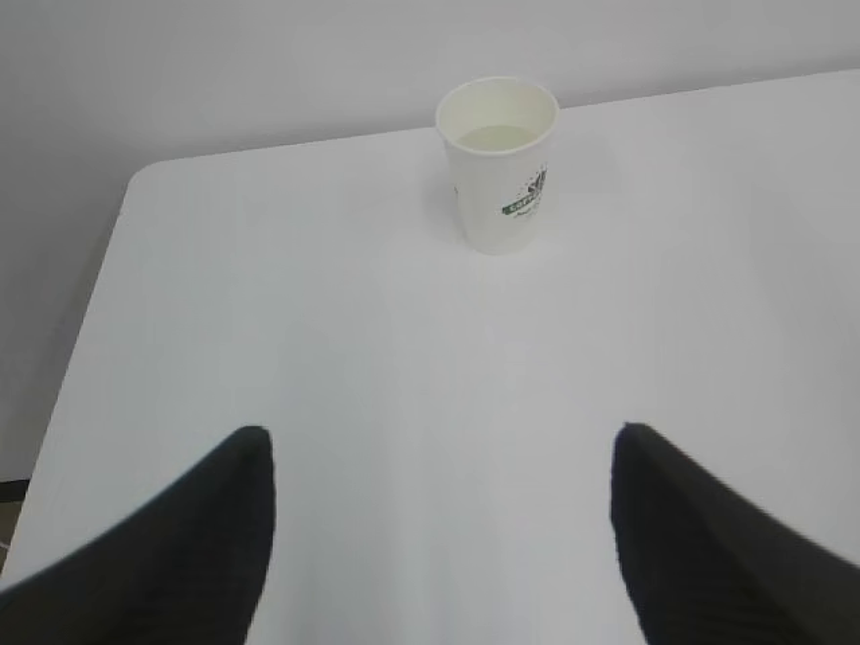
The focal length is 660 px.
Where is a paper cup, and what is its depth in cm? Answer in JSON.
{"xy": [499, 165], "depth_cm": 44.7}
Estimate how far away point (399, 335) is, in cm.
49.6
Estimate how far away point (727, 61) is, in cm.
64.6
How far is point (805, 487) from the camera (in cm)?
39.5
